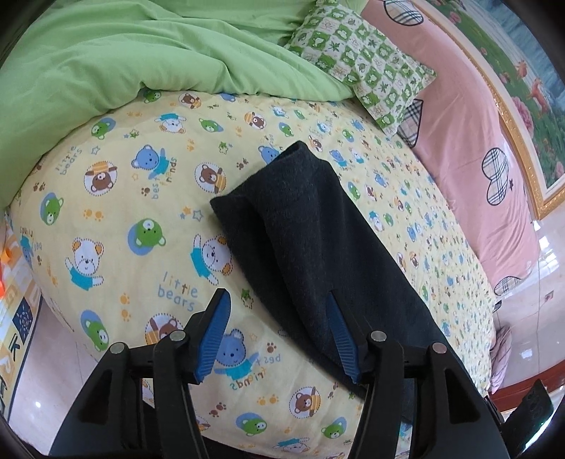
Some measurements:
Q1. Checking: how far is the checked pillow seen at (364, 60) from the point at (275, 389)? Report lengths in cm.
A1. around 57.8 cm

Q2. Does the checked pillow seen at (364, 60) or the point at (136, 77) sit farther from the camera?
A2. the checked pillow seen at (364, 60)

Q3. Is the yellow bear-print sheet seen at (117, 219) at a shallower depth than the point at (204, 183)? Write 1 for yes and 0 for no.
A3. 1

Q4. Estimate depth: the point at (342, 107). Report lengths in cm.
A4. around 43.6 cm

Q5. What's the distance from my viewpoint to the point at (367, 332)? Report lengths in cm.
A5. around 7.5 cm

